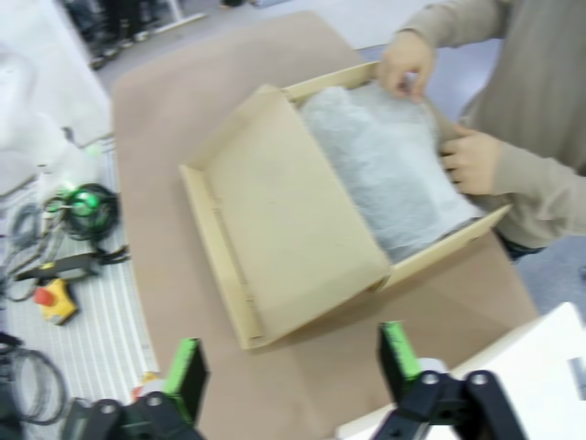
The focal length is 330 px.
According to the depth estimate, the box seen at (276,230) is 46.7 cm from the camera.
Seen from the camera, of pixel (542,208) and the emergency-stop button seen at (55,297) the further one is the emergency-stop button seen at (55,297).
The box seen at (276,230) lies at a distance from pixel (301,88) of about 23.6 cm.
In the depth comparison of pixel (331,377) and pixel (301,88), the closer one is pixel (331,377).
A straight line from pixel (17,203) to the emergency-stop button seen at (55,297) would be 45.6 cm long.
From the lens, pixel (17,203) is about 78.4 cm away.
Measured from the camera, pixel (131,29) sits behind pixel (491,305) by 182.8 cm.
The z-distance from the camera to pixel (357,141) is 48.1 cm.
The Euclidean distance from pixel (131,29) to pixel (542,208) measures 308.6 cm.
